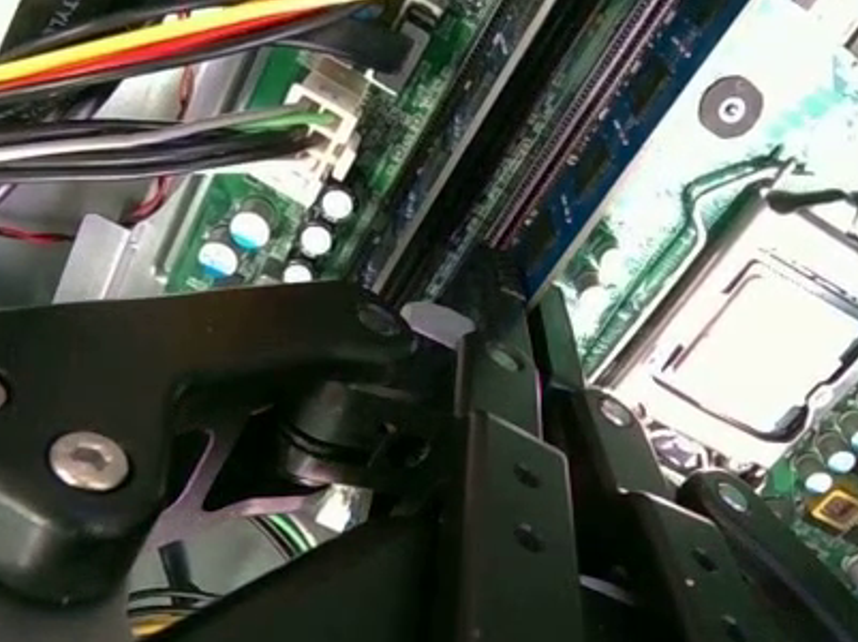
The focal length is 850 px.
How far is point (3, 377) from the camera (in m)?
0.076
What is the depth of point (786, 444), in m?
0.193
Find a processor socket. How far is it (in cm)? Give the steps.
Position in the image: (775, 324)
Edges: (678, 431), (851, 238)
Size in the image = √((851 − 678)² + (431 − 238)²) = 259 px
Actual size ≈ 5.5 cm
Depth = focal length × actual size / size in the image = 850 × 5.5 / 259 = 18.1 cm
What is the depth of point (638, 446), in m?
0.123
